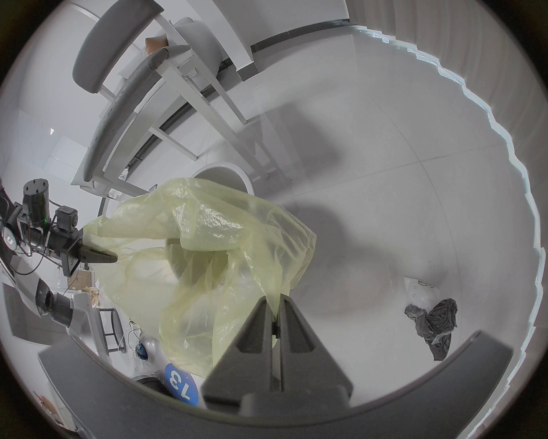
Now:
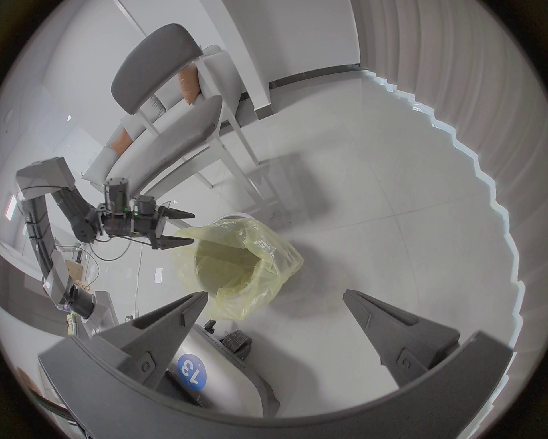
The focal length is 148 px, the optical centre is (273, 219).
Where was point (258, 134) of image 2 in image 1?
[244, 93]
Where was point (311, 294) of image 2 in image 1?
[327, 268]
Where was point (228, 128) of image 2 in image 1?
[214, 94]
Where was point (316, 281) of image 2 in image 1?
[333, 250]
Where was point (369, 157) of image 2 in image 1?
[377, 100]
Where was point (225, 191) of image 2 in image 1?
[211, 159]
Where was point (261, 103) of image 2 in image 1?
[243, 63]
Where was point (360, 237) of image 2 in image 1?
[382, 188]
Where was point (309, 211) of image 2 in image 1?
[313, 164]
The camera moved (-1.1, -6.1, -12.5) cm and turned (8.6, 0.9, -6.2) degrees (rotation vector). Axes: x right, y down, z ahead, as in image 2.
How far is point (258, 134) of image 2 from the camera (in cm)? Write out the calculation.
In image 1: (244, 93)
Lens distortion: too large to triangulate
Estimated depth ≈ 98.5 cm
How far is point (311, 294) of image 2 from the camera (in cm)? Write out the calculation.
In image 1: (327, 268)
Lens distortion: too large to triangulate
Estimated depth ≈ 46.3 cm
